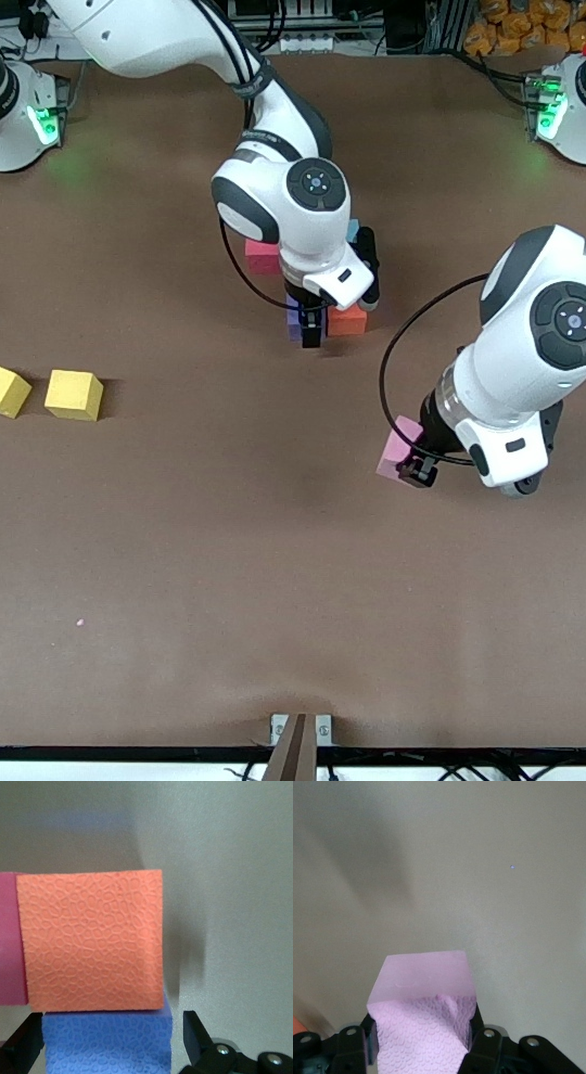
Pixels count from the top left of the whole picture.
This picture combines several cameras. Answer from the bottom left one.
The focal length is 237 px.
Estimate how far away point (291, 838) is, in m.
0.153
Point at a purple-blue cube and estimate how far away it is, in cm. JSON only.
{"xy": [106, 1042], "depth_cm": 10.7}
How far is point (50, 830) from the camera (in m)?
0.153
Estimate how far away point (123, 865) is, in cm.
15.6
